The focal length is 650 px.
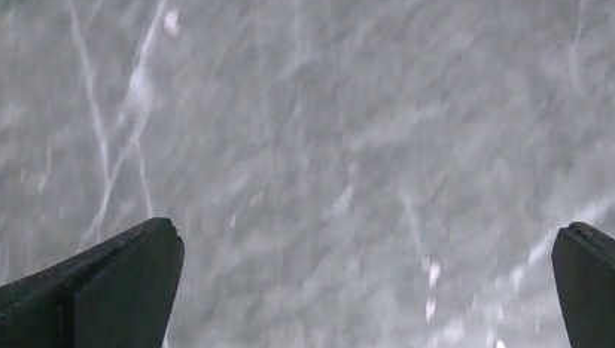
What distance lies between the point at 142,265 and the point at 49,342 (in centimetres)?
3.5

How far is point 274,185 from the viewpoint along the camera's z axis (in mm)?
271

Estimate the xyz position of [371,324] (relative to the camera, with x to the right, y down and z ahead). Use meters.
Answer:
(0.027, 0.061, 0.264)

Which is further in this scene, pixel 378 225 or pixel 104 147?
pixel 104 147

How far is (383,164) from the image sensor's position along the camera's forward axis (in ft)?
0.815

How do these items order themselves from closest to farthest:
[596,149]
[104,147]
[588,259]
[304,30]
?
1. [588,259]
2. [596,149]
3. [304,30]
4. [104,147]

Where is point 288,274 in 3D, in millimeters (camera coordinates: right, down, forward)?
(-7, 42, 276)

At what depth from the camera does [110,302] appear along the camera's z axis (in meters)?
0.119

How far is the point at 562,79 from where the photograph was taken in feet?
0.701

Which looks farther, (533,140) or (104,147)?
(104,147)

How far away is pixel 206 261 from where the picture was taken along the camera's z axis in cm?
29.3

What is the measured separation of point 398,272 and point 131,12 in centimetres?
15.8

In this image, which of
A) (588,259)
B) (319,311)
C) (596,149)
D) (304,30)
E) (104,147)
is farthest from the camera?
(104,147)

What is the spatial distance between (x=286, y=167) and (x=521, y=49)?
0.105m

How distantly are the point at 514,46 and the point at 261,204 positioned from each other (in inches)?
4.79

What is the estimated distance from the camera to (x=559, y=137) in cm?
21.8

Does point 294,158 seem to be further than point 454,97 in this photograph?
Yes

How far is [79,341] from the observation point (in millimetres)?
107

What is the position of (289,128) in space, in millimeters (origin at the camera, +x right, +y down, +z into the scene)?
(-6, -18, 263)

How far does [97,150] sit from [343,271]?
0.128 metres

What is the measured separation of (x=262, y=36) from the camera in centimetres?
26.1

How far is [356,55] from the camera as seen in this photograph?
0.245 metres

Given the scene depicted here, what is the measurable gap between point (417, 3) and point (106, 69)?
5.70 inches
